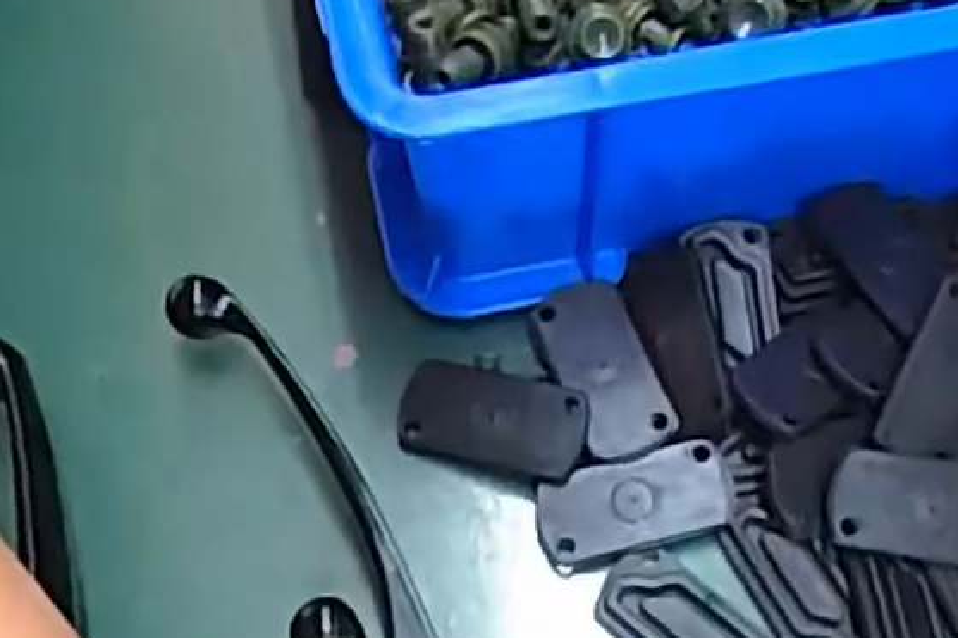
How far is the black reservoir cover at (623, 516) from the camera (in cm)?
32.8
